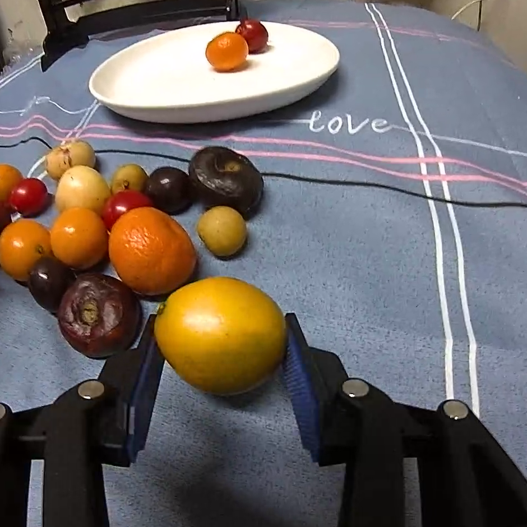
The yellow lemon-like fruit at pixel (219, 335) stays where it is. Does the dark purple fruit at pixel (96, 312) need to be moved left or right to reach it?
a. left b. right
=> b.
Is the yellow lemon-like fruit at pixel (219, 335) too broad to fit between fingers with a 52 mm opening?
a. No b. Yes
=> a.
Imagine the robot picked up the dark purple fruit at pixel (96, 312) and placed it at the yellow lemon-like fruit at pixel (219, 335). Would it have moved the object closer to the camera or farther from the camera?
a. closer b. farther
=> a.
